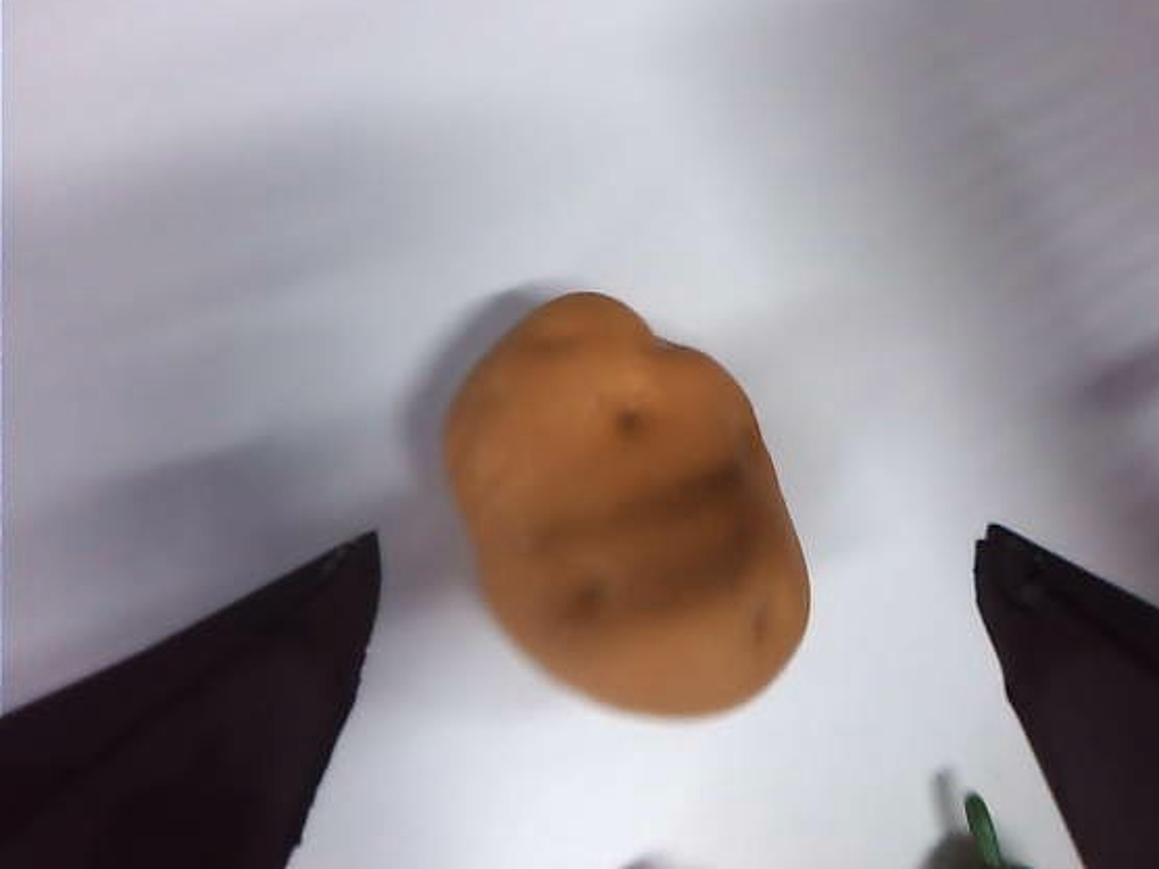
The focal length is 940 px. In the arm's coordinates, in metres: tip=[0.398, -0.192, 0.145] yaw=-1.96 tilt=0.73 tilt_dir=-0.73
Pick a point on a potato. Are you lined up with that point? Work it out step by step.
Potato: at (628, 505)
Going straight down, the gripper lands at: (600, 597)
Error right in the image ≈ 0.005 m
Error up in the image ≈ 0.018 m
Image right, in the arm's axes = (cos(yaw), sin(yaw)) = (cos(-1.96), sin(-1.96)) = (-0.379, -0.925)
Image up, in the arm's axes = (-sin(yaw), cos(yaw)) = (0.925, -0.379)
Move = error right · image right + error up · image up = 0.005 · (-0.379, -0.925) + 0.018 · (0.925, -0.379) = (0.015, -0.011) m
Goal = tip + move = (0.398, -0.192) + (0.015, -0.011) = (0.413, -0.203) m
Distance to move = √(0.015² + (-0.011)²) = 0.019 m
Lined up (within 0.02 m)? 0.019 < 0.02, so yes
